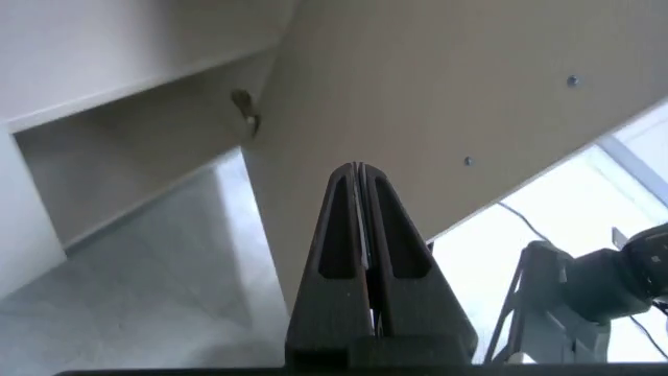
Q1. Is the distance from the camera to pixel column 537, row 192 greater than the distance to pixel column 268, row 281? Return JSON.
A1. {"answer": true}

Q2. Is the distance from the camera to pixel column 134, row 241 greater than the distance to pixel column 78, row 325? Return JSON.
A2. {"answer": true}

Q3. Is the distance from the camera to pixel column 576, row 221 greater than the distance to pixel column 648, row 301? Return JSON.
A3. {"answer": true}

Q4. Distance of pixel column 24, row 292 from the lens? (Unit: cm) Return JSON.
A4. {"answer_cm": 56}

